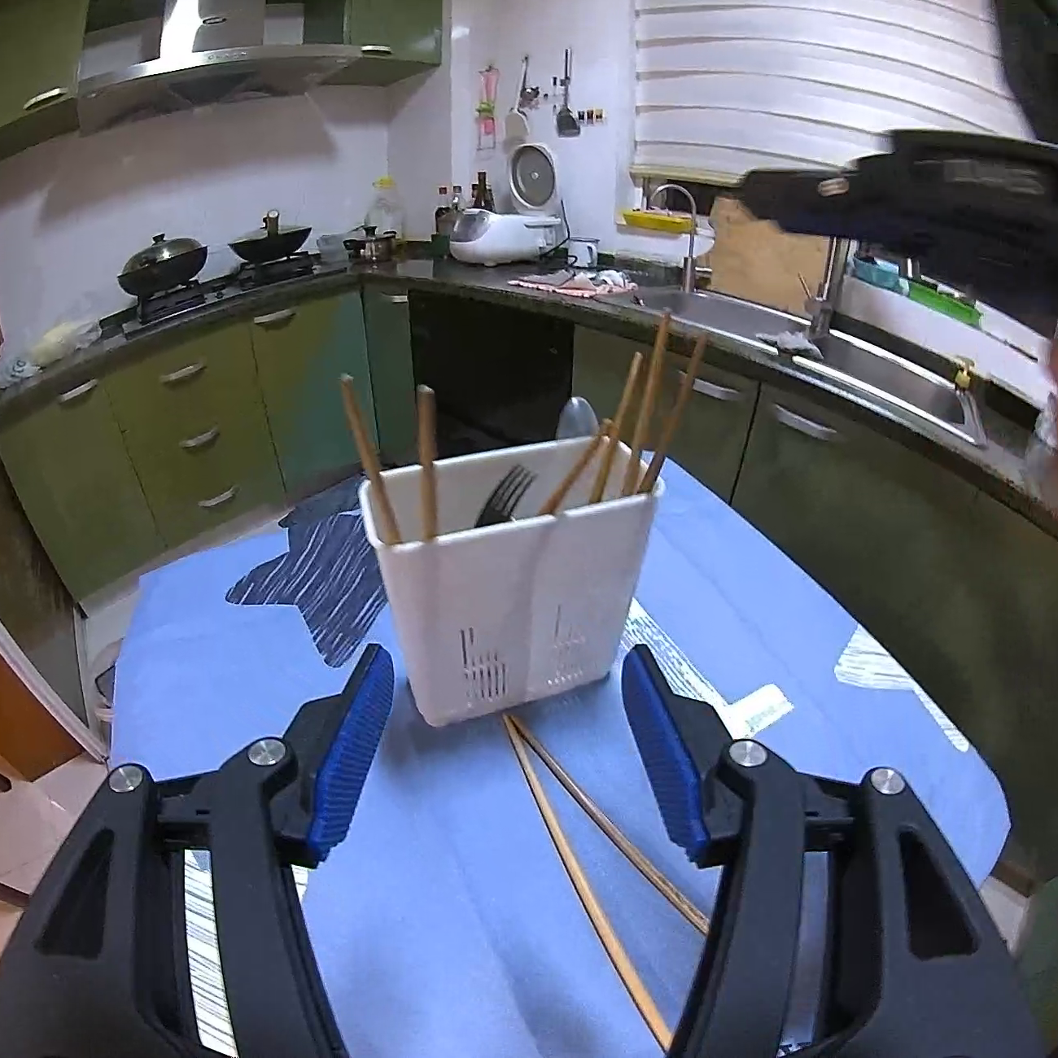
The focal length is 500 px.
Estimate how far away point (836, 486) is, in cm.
68.4
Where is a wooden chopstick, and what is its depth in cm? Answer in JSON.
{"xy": [589, 902], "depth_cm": 21.1}
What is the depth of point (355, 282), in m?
1.440
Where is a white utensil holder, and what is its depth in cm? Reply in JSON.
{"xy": [508, 615], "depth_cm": 25.3}
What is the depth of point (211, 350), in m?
1.218
